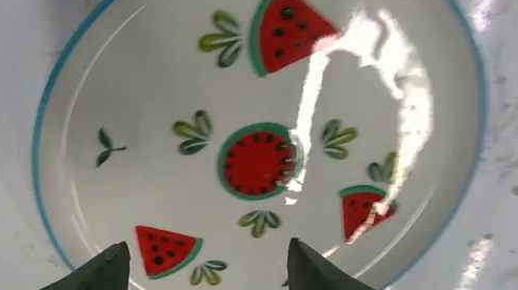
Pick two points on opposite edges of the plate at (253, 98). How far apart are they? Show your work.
Actual size: about 22.4 cm
Edge pixels: (35, 141), (480, 141)
Size in pixels = 480 - 35 = 445 px
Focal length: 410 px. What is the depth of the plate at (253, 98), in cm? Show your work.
Distance from the camera = focal length * actual size / size in pixels = 410 * 22.4 / 445 = 20.6 cm
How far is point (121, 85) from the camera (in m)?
0.176
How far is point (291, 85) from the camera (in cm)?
18.7
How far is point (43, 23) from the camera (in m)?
0.160
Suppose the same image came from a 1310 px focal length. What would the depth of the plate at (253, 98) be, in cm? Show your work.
Distance from the camera = focal length * actual size / size in pixels = 1310 * 22.4 / 445 = 65.9 cm
